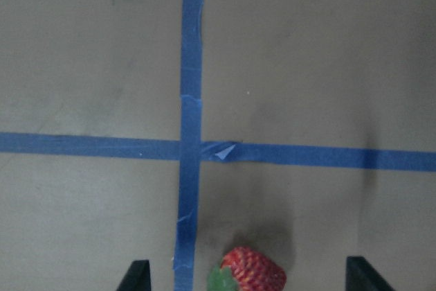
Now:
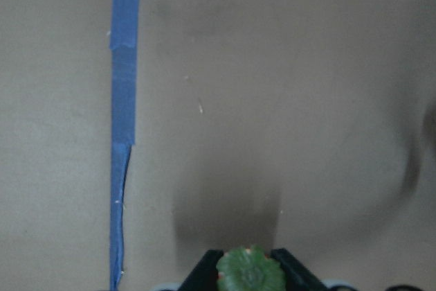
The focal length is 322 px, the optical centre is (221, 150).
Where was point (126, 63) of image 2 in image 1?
[184, 276]
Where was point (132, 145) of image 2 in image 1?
out of view
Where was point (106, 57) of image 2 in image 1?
[169, 272]
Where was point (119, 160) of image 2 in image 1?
out of view
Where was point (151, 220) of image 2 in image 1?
out of view
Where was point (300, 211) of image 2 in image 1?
out of view
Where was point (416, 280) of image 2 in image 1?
out of view
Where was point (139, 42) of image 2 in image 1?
[194, 261]
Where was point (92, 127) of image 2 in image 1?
out of view
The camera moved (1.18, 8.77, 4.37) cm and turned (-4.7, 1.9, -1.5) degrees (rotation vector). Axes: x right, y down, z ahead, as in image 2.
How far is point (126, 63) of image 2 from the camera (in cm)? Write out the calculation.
Match in image 1: (184, 276)
Lens distortion: small
Corrected for the turn = (184, 276) rotated by (4.7, -1.9, 1.5) degrees = (171, 246)
Shift in y = 246 − 63 = 183 px
Pixels from centre = 246 − 150 = 96 px
Depth = (focal length × move down − pixels from centre × move ahead) ÷ shift = (322 × 8.77 − 96 × 4.37) ÷ 183 = (2823.94 − 419.52) ÷ 183 = 2404.42 ÷ 183 = 13.1 cm
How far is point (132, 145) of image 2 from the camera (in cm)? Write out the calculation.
Match in image 1: out of view, so can't triangulate
Depth ≈ 14.0 cm
